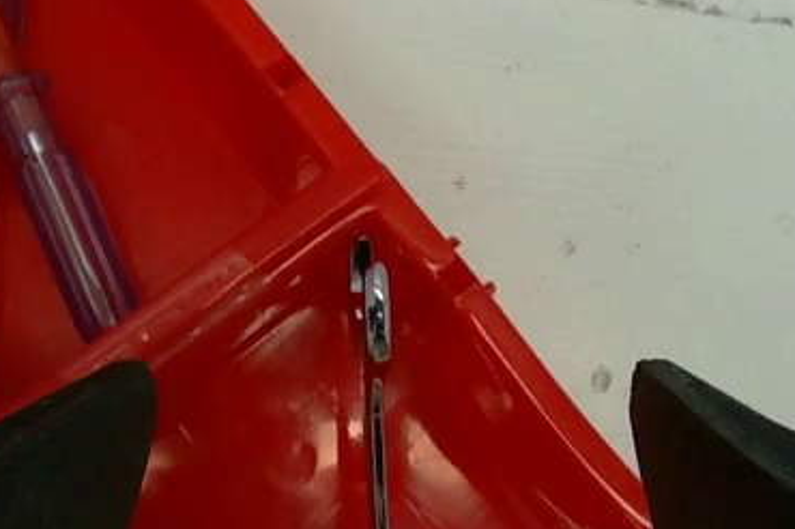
<question>Question for the scene: gripper goes 0.12 meters ahead in its facing direction — is the blue-handled screwdriver at <54, 190> still beyond it? Yes or no?</question>
<answer>No.</answer>
<question>find the forward offset of the silver wrench at <379, 512> from the fingertips along the approach axis</question>
<answer>0.022 meters in the pointing direction.</answer>
<question>How far must I translate sideways so my jaws align with the blue-handled screwdriver at <54, 190>?</question>
<answer>0.093 meters left, more or less.</answer>
<question>how far is the silver wrench at <379, 512> off the gripper centerline, left or right?</question>
<answer>For the silver wrench at <379, 512>: 0.007 meters left.</answer>
